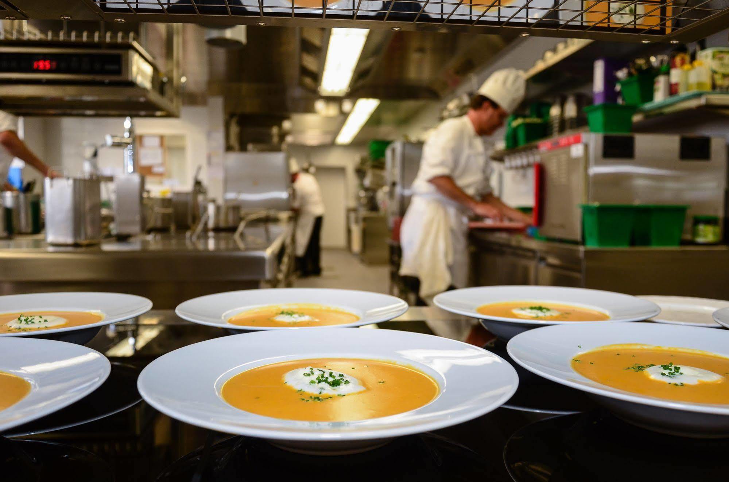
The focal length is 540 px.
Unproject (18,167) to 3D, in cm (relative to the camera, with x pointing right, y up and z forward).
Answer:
(-525, 112, 813)

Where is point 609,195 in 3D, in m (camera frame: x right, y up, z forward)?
(1.22, 0.23, 2.68)

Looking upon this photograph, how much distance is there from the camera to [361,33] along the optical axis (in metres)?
3.35

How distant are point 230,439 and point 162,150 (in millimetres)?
9772

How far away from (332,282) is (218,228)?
429cm

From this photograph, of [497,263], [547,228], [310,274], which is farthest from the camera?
[310,274]

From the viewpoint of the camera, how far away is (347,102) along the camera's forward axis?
750cm

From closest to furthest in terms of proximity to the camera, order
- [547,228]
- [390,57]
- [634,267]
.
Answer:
[634,267]
[547,228]
[390,57]

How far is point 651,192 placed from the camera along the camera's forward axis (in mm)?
2691

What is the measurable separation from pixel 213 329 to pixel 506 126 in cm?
404

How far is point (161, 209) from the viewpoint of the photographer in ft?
11.3

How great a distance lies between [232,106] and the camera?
27.3 feet

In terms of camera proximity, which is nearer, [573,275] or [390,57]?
[573,275]

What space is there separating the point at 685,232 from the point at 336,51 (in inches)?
97.6

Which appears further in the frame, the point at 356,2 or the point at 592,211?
the point at 592,211

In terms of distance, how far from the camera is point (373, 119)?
1018 centimetres

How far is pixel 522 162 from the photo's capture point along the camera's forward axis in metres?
4.17

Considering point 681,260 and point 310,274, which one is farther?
point 310,274

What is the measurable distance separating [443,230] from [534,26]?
250 cm

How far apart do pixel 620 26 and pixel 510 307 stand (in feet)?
1.81

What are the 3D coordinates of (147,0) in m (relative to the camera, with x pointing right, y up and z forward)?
(-0.31, 0.34, 0.77)

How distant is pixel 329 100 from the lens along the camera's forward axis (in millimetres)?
7523

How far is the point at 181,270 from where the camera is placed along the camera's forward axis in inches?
85.4
